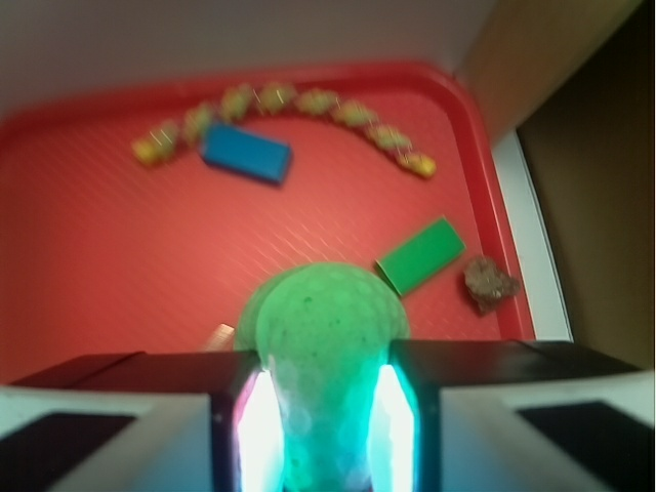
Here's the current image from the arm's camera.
From point (127, 246), how far is point (408, 275)? I need it in cm. 20.1
Depth reading at point (127, 246)? I need it in cm. 24.1
Range to point (28, 213)? I need it in cm. 24.1
